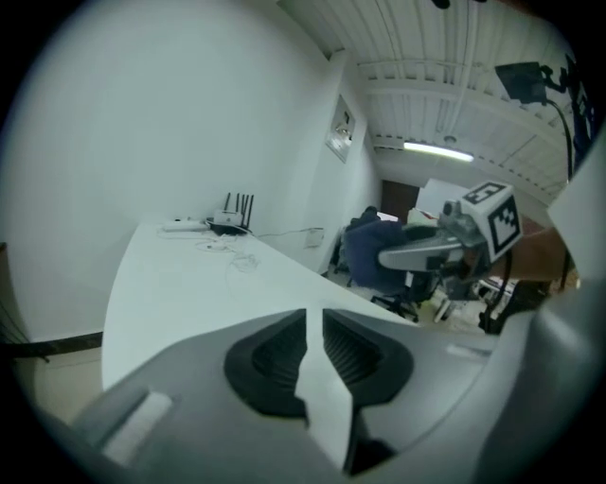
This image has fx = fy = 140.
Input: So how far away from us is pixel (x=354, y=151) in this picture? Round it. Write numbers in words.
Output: One hundred fifty-eight centimetres.
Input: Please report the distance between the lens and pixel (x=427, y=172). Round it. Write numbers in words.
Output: Two hundred sixty-five centimetres.
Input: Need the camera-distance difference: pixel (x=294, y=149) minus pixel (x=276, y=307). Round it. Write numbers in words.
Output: Eighty centimetres.
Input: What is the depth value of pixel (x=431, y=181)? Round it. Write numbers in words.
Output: Two hundred ninety-six centimetres.
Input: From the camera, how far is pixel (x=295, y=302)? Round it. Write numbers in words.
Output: Thirty-six centimetres.
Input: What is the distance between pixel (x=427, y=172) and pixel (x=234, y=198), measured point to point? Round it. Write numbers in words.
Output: Four hundred two centimetres.
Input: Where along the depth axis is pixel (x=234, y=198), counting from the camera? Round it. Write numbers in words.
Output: Eighty-nine centimetres.
